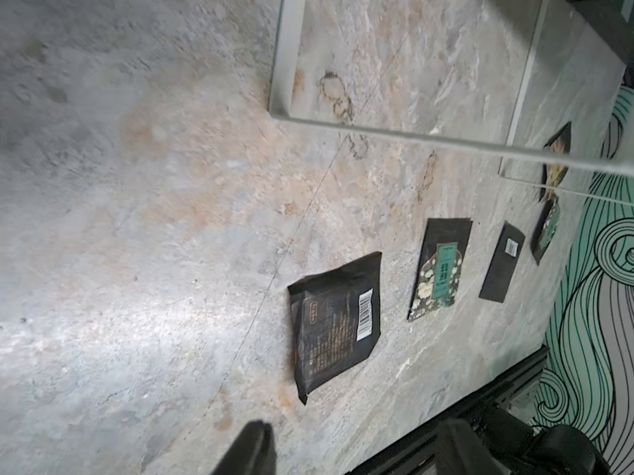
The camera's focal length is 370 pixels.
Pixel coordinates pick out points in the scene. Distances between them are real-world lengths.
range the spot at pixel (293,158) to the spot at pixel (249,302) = 79 mm.
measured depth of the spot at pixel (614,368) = 658 mm.
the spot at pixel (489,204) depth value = 377 mm.
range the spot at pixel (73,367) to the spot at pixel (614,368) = 849 mm.
